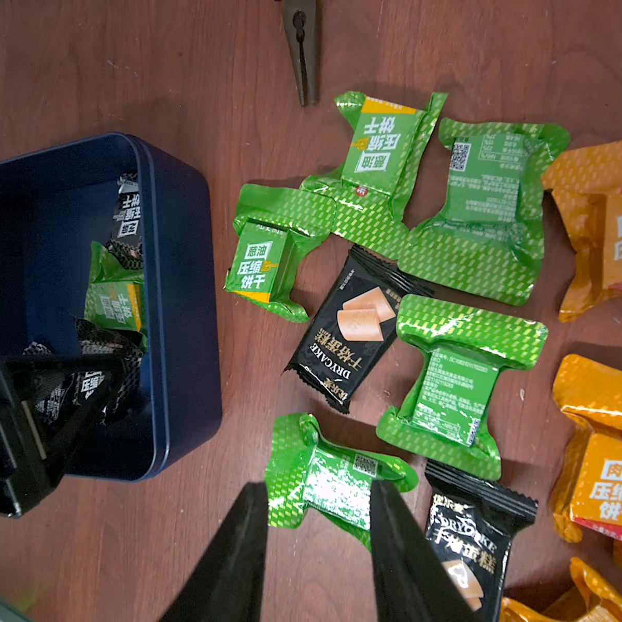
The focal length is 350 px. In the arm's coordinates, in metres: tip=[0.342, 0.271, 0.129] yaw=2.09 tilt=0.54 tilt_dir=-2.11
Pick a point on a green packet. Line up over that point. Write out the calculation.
Green packet: pixel (334, 483)
Going straight down, the gripper lands at: (382, 400)
Gap right in the image ~ -0.024 m
Gap up in the image ~ -0.042 m
Image right, in the arm's axes = (cos(yaw), sin(yaw)) = (cos(2.09), sin(2.09)) = (-0.496, 0.868)
Image up, in the arm's axes = (-sin(yaw), cos(yaw)) = (-0.868, -0.496)
Move = gap right * image right + gap up * image up = -0.024 * (-0.496, 0.868) + (-0.042) * (-0.868, -0.496) = (0.048, 0.000) m
Goal = tip + move = (0.342, 0.271) + (0.048, 0.000) = (0.390, 0.271) m
Distance to move = sqrt(0.048**2 + 0.000**2) = 0.048 m
Lined up to begin with (within 0.02 m)? 0.048 >= 0.02, so no
